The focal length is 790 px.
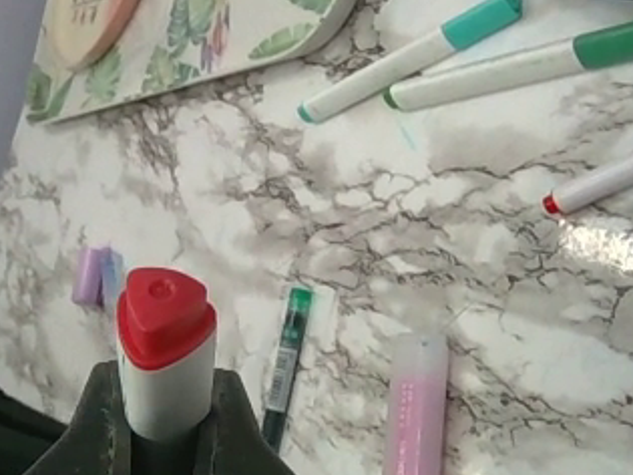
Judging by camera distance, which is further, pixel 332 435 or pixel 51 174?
pixel 51 174

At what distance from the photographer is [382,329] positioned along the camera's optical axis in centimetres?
34.1

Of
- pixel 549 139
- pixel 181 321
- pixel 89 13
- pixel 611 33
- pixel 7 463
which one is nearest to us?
pixel 181 321

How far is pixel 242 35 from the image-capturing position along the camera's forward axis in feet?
1.562

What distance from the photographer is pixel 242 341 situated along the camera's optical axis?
413 millimetres

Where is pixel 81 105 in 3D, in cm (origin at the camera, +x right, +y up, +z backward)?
(-19.8, 11.1, -65.2)

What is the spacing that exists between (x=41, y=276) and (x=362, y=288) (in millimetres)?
388

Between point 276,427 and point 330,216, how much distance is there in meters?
0.104

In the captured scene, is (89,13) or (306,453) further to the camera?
(89,13)

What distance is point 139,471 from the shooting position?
3.61 inches

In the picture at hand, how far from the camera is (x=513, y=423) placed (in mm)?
284

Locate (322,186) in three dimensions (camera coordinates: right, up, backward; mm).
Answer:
(2, 25, -395)

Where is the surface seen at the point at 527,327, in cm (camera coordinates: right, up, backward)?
(7.4, -3.2, -29.0)

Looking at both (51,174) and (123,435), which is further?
(51,174)

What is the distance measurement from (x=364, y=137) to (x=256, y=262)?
0.090m

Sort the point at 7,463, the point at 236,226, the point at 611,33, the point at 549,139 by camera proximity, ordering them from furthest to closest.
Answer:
the point at 236,226
the point at 7,463
the point at 549,139
the point at 611,33

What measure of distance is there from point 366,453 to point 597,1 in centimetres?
19.4

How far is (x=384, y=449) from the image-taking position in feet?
1.013

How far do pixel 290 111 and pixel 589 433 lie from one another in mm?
234

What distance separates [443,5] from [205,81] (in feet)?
0.627

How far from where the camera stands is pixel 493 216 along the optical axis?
31.4 centimetres

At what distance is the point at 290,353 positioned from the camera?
14.72 inches

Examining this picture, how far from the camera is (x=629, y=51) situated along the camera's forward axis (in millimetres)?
281
